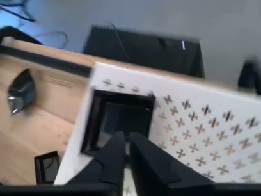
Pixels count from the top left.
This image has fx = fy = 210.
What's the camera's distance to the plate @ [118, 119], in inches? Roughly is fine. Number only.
8
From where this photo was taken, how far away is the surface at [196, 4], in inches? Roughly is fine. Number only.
51
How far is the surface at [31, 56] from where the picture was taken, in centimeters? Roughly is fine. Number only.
48
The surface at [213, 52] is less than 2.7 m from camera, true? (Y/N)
Y
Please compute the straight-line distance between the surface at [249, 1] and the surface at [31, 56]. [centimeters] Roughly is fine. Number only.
121
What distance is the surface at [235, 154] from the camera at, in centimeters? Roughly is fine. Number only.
16
